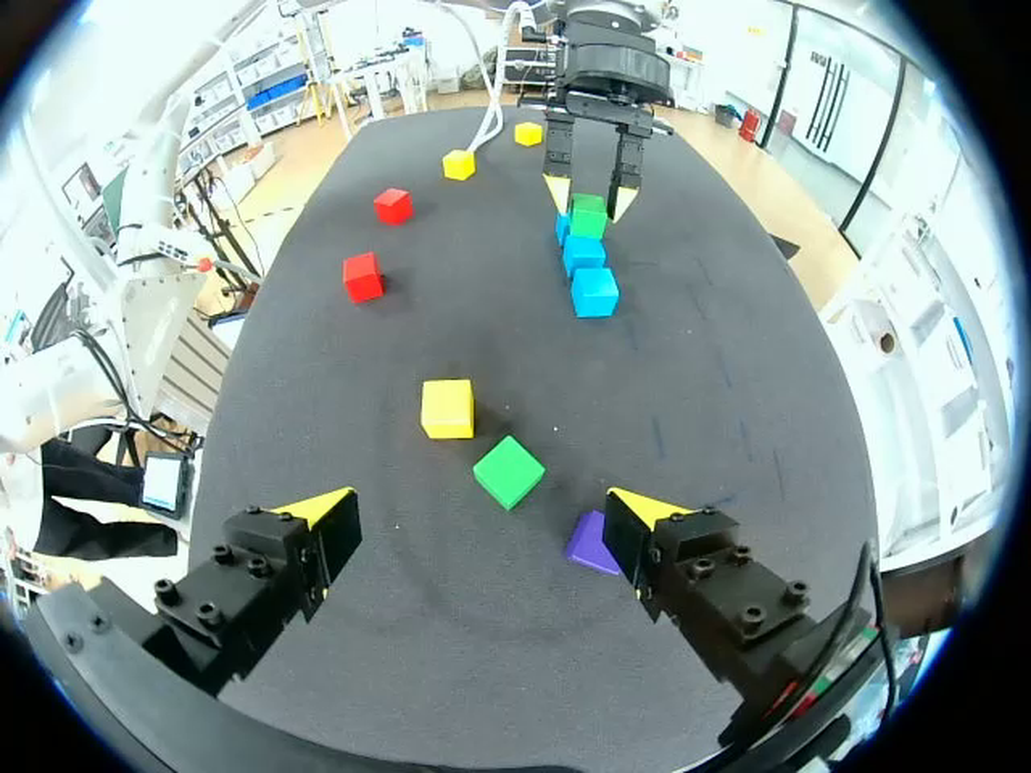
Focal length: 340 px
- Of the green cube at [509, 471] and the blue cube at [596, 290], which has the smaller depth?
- The green cube.
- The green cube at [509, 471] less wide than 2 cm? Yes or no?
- No.
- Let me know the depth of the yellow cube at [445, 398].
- Around 21.0 cm.
